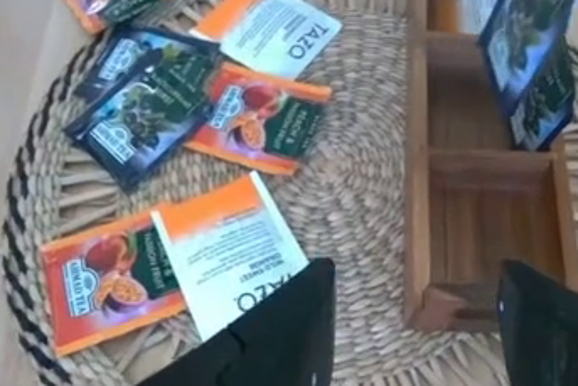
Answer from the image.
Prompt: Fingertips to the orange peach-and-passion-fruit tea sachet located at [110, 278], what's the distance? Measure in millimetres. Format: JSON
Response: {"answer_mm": 239}

